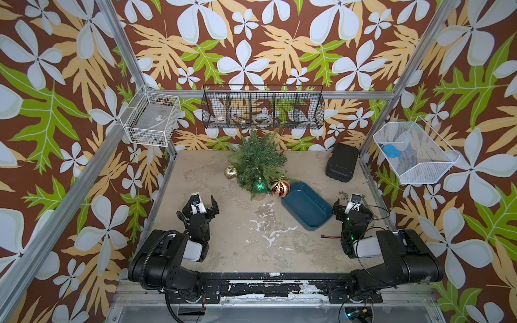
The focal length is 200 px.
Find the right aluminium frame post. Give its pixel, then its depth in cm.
(440, 17), 71.6 cm
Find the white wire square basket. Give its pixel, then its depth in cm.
(152, 118), 87.5 cm
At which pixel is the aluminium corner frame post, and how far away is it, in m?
(109, 139), 0.707 m
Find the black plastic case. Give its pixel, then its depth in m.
(342, 160), 1.150 m
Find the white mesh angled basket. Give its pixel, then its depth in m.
(425, 157), 0.795 m
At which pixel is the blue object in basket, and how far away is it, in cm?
(391, 150), 87.7 cm
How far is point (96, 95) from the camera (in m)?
0.671
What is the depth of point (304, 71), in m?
0.887
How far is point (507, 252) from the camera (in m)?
0.522
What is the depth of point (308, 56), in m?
0.835
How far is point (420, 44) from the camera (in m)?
0.792
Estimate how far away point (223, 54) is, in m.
0.828
